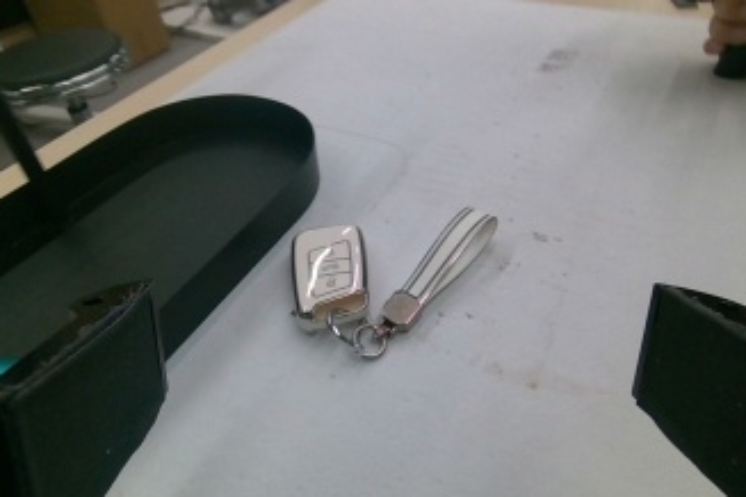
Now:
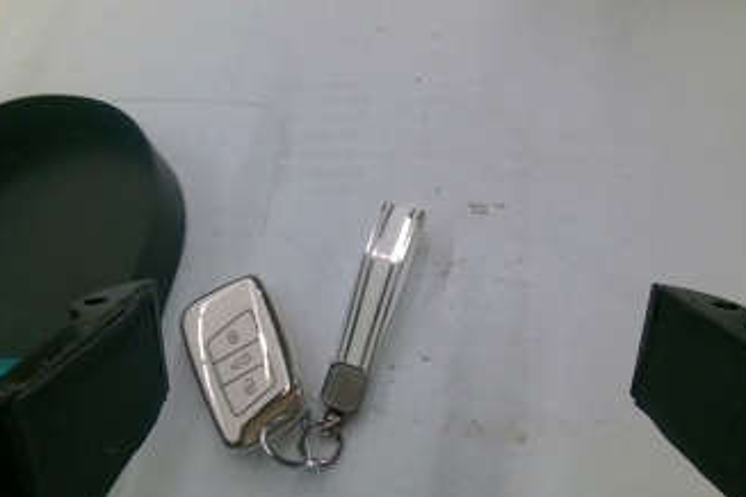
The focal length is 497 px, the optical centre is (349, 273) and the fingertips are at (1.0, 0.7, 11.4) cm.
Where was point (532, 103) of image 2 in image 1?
[601, 187]
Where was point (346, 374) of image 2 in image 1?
[405, 299]
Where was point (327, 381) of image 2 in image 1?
[389, 301]
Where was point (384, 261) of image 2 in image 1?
[457, 235]
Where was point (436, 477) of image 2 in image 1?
[454, 392]
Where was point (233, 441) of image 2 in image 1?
[306, 311]
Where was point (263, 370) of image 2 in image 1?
[345, 276]
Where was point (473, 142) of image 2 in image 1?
[547, 198]
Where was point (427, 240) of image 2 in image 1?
[493, 245]
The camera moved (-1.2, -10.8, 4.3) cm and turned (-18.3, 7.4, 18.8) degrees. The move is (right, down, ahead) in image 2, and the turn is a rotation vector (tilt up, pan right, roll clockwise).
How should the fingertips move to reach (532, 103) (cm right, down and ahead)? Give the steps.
Match in image 1: (601, 187)
Lens distortion: small
Corrected for the turn = (601, 187) rotated by (18.3, -7.4, -18.8) degrees = (483, -57)
Shift in y = -57 - 103 = -160 px
Pixels from centre = -57 - 273 = -330 px
Depth = (focal length * move down - pixels from centre * move ahead) / shift = (497 * (-10.8) - (-330) * 4.3) / (-160) = (-5367.6 - (-1419)) / (-160) = -3948.6 / (-160) = 24.7 cm
Right of the camera = (x - centre x) * depth / focal length = (532 - 349) * 24.7 / 497 = 9.1 cm
Down from the camera = (y - centre y) * depth / focal length = (103 - 273) * 24.7 / 497 = -8.4 cm
Offset = (right, down, depth) - fingertips = (9.1, -8.4, 24.7) - (1.0, 0.7, 11.4) = (8.1, -9.1, 13.3) cm
Would the fingertips close on that exact spot? no
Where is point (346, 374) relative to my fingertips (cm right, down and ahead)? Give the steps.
Match in image 1: (405, 299)
Lens distortion: small
Corrected for the turn = (405, 299) rotated by (18.3, -7.4, -18.8) degrees = (321, 130)
Shift in y = 130 - 374 = -244 px
Pixels from centre = 130 - 273 = -143 px
Depth = (focal length * move down - pixels from centre * move ahead) / shift = (497 * (-10.8) - (-143) * 4.3) / (-244) = (-5367.6 - (-614.9)) / (-244) = -4752.7 / (-244) = 19.5 cm
Right of the camera = (x - centre x) * depth / focal length = (346 - 349) * 19.5 / 497 = -0.1 cm
Down from the camera = (y - centre y) * depth / focal length = (374 - 273) * 19.5 / 497 = 4.0 cm
Offset = (right, down, depth) - fingertips = (-0.1, 4.0, 19.5) - (1.0, 0.7, 11.4) = (-1.1, 3.3, 8.1) cm
Would the fingertips close on that exact spot? no
